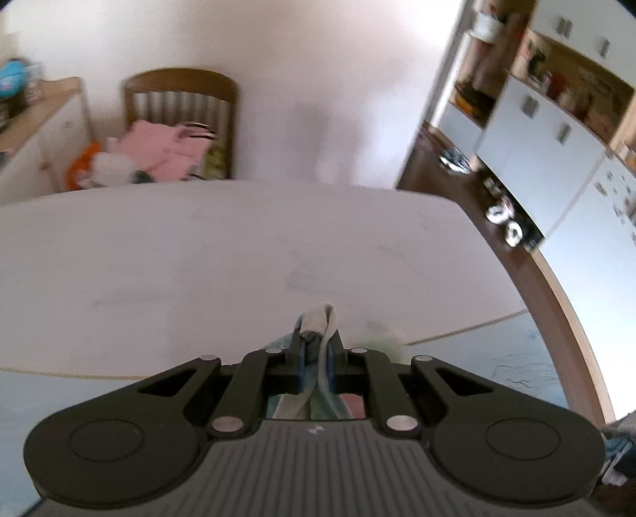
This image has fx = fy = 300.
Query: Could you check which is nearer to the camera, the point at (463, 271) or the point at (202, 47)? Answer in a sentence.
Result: The point at (463, 271) sits closer.
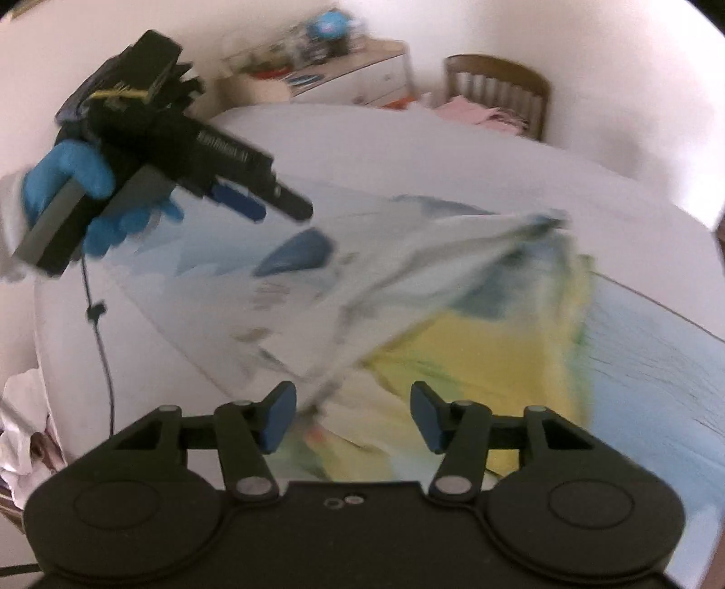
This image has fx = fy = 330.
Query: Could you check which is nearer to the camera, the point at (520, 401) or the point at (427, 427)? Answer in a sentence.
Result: The point at (427, 427) sits closer.
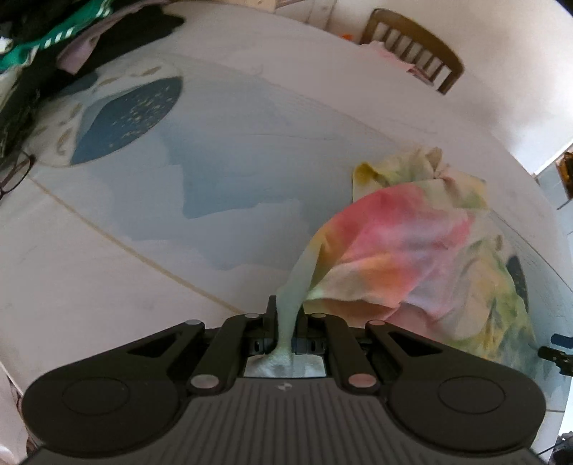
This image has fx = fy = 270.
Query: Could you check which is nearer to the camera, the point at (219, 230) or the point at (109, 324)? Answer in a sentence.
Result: The point at (109, 324) sits closer.
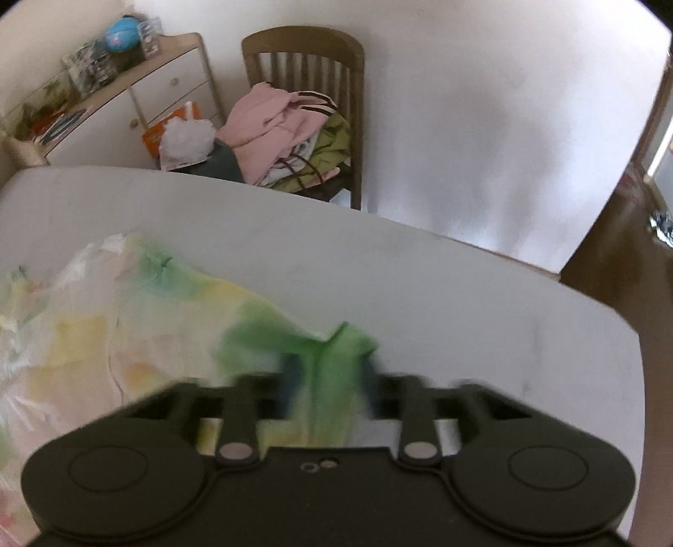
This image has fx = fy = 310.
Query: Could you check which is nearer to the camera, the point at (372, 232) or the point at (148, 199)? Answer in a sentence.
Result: The point at (372, 232) sits closer.
